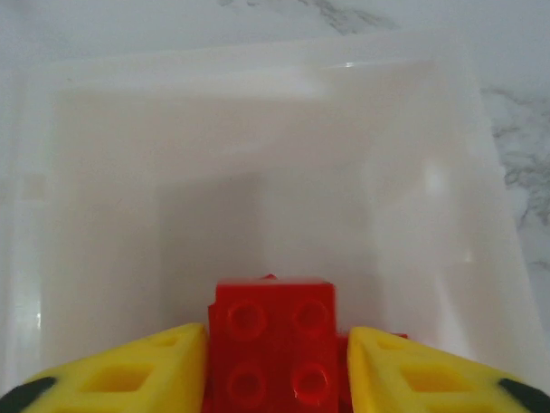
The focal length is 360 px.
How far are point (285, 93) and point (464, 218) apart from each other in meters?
0.10

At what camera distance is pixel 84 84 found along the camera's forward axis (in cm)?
18.3

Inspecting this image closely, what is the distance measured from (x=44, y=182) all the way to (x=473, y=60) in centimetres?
22.5

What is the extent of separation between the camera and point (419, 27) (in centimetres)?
19.0

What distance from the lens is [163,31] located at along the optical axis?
0.19 m

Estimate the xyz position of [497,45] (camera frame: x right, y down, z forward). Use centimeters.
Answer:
(11.8, -8.5, 18.7)

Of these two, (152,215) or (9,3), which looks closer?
(152,215)

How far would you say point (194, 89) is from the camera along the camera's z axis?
181 millimetres

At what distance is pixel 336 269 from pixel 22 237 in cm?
14.4

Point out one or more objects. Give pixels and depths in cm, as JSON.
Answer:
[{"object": "red lego", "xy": [273, 350], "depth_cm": 8.3}]

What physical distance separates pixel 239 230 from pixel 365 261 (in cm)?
5.8

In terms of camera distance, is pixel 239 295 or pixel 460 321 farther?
pixel 460 321

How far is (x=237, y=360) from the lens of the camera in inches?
3.29

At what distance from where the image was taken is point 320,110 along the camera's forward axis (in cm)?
17.9

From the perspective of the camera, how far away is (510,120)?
17.7 centimetres

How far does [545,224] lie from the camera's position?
164 mm

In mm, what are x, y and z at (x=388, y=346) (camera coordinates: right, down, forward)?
(25, 31, 79)

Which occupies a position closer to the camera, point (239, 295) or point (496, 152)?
point (239, 295)
